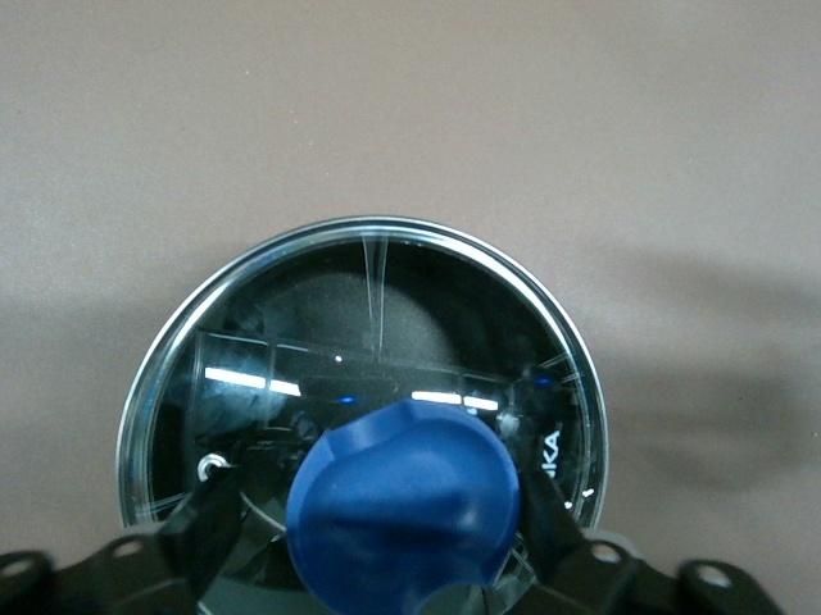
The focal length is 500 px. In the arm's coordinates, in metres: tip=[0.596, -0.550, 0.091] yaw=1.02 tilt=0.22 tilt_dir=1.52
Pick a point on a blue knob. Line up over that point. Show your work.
Blue knob: pixel (403, 509)
Where the gripper would land: (383, 500)
Gap right in the picture ≈ 0.000 m
Gap up in the picture ≈ 0.011 m
Picture right, in the arm's axes = (cos(yaw), sin(yaw)) = (cos(1.02), sin(1.02)) = (0.523, 0.852)
Picture up, in the arm's axes = (-sin(yaw), cos(yaw)) = (-0.852, 0.523)
Move = gap right · picture right + gap up · picture up = 0.000 · (0.523, 0.852) + 0.011 · (-0.852, 0.523) = (-0.009, 0.006) m
Goal = tip + move = (0.596, -0.550) + (-0.009, 0.006) = (0.587, -0.544) m
Length of the move = √((-0.009)² + 0.006²) = 0.011 m
Lined up already (within 0.02 m)? 0.011 < 0.02, so yes
